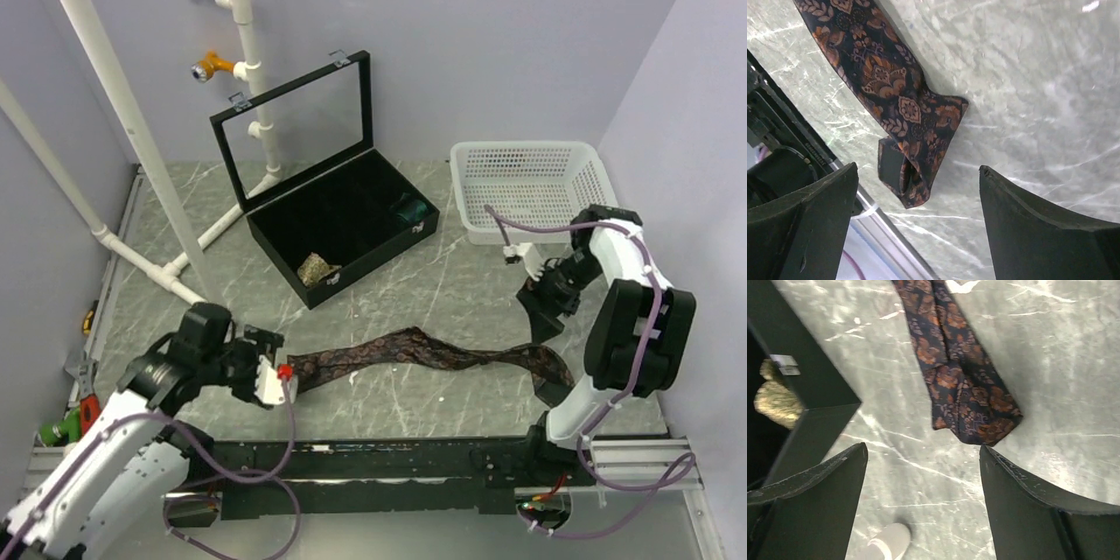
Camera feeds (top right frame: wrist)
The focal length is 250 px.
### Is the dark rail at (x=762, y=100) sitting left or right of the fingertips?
left

